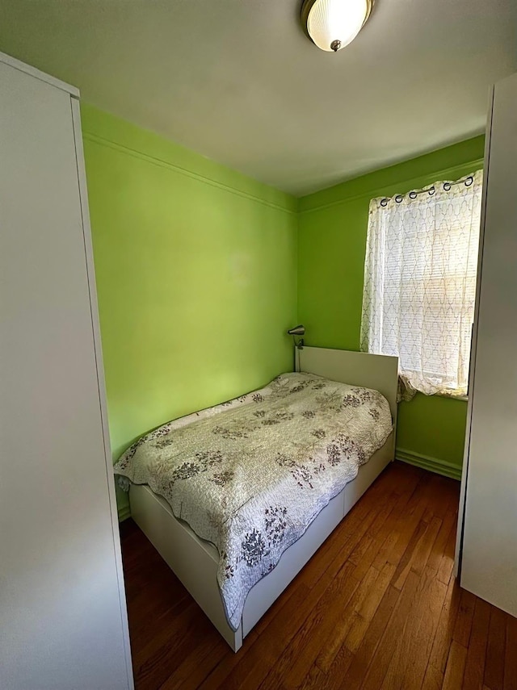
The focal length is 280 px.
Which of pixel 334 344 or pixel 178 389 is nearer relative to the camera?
pixel 178 389

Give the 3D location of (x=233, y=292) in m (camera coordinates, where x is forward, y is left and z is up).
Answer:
(2.54, 0.23, 0.48)

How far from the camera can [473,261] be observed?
6.72 ft

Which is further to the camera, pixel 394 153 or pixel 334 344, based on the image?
pixel 334 344

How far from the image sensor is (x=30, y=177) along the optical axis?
2.25 ft

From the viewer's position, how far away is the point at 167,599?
143 cm

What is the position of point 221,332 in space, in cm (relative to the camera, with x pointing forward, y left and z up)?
(249, 33, 11)

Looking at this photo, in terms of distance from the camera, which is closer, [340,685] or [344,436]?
[340,685]

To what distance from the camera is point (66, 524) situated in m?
0.79

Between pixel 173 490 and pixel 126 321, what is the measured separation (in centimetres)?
111

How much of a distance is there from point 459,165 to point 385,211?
55 centimetres

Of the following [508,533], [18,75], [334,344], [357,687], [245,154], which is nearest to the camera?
[18,75]

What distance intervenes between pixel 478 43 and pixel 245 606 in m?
2.68

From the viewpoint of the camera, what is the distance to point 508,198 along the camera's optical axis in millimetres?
1181

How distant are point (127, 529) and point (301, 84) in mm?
2862

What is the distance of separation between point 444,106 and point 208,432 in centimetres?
252

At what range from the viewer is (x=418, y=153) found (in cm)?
224

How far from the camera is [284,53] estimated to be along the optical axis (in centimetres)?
129

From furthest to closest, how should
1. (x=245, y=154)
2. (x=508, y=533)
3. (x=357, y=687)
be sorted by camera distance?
(x=245, y=154) → (x=508, y=533) → (x=357, y=687)

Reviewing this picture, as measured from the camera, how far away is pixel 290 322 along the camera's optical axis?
317 centimetres

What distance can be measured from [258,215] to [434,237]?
5.01 feet

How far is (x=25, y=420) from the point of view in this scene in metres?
0.71

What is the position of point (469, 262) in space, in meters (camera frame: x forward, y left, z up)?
(2.07, -1.56, 0.61)
